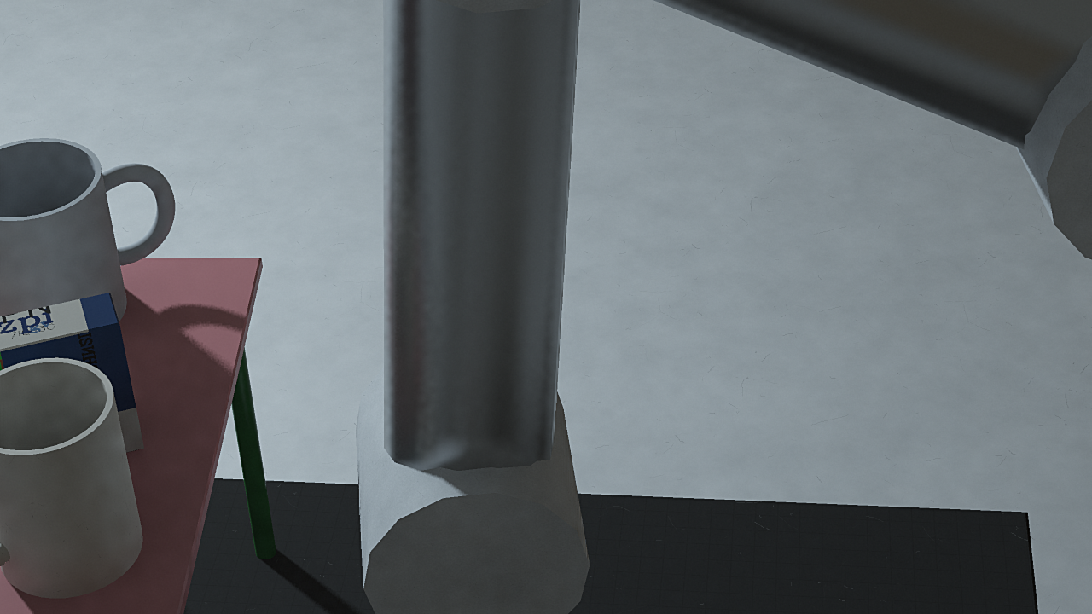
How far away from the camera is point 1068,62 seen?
85.5 cm

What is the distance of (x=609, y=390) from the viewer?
2.460 m

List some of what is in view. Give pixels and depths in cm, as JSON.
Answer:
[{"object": "mug", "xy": [69, 233], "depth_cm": 111.4}]

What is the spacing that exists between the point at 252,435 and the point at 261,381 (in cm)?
125.6

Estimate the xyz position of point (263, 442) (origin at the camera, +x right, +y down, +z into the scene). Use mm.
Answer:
(-311, 149, 2411)

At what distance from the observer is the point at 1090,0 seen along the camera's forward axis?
0.860 metres

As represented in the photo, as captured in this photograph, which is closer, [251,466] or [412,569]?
[412,569]

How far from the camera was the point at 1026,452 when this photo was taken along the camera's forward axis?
2352 mm

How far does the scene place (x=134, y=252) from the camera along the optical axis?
1181mm

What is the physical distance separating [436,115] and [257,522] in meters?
0.471

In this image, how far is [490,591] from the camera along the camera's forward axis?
1017mm

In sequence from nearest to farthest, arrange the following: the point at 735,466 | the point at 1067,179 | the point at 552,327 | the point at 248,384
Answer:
the point at 1067,179
the point at 552,327
the point at 248,384
the point at 735,466

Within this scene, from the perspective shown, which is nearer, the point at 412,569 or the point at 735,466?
the point at 412,569

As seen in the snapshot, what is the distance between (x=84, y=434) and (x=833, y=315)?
66.09 inches

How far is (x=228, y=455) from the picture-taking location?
2395 mm

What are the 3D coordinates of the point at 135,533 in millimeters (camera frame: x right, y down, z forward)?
(-191, 106, 1021)

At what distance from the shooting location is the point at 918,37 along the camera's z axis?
0.848 meters

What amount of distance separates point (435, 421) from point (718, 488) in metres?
1.372
